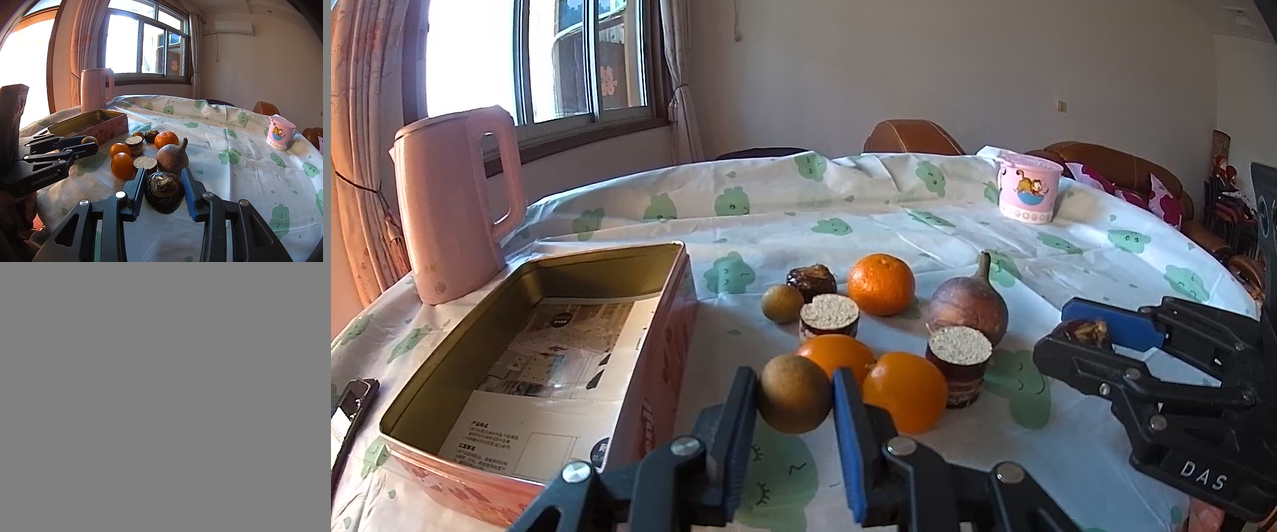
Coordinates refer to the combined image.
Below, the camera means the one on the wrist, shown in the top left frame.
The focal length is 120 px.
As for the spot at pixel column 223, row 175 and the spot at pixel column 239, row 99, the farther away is the spot at pixel column 239, row 99.
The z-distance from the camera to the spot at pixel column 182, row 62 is 2.05 meters.
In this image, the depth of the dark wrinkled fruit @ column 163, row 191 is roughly 0.09 meters.
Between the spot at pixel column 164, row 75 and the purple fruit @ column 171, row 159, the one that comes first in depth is the purple fruit @ column 171, row 159.
